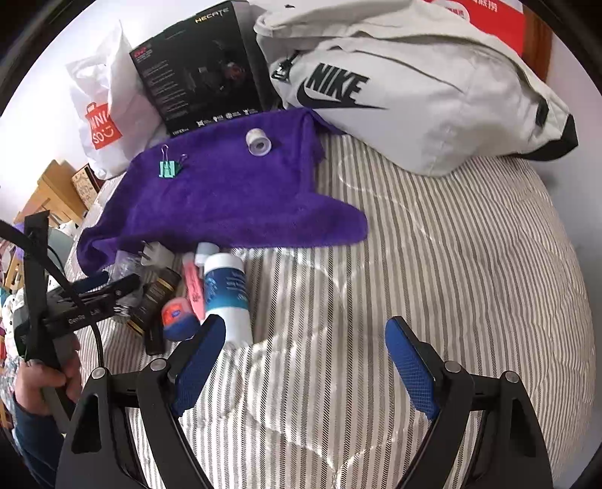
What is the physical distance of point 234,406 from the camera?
152 mm

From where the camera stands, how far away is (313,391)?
0.15 metres

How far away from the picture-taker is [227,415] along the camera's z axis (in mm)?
148

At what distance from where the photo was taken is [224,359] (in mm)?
172

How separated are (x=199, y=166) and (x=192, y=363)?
31.3cm

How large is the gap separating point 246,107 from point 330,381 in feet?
1.37

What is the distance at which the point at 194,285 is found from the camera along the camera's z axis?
0.20 metres

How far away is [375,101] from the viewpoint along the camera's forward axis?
0.19 m

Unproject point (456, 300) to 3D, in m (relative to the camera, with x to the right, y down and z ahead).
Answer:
(0.129, 0.038, 0.166)

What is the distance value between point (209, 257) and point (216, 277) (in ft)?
0.08

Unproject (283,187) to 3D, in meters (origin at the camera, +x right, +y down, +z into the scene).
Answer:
(-0.025, -0.076, 0.249)

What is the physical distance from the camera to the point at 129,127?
11.50 inches

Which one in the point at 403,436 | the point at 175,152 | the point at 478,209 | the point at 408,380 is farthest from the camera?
the point at 175,152

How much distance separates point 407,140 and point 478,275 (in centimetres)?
15.3

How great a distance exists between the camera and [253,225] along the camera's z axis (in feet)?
0.62

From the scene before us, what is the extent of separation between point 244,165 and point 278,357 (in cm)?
23.6

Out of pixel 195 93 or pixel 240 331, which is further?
pixel 195 93

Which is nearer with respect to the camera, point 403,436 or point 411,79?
point 403,436

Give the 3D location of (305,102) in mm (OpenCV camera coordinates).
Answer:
(-1, -210, 269)

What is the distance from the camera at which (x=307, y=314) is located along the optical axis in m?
0.18

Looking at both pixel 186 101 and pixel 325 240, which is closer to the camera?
pixel 325 240

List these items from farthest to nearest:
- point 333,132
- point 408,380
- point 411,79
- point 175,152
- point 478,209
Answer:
1. point 175,152
2. point 333,132
3. point 478,209
4. point 411,79
5. point 408,380

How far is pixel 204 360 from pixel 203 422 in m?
0.13
